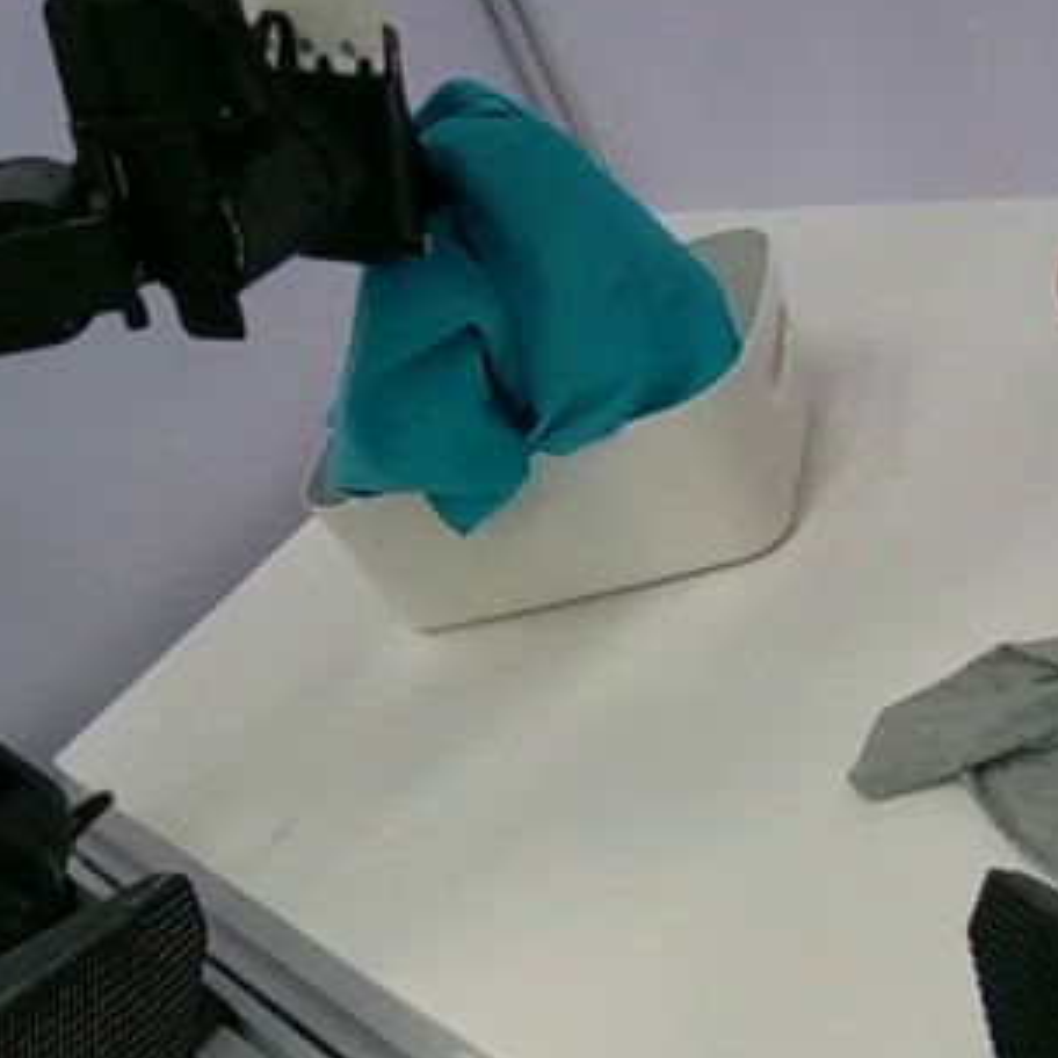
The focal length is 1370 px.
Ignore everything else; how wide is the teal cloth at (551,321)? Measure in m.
~0.189 m
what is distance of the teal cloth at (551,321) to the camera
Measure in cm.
~69.1 cm
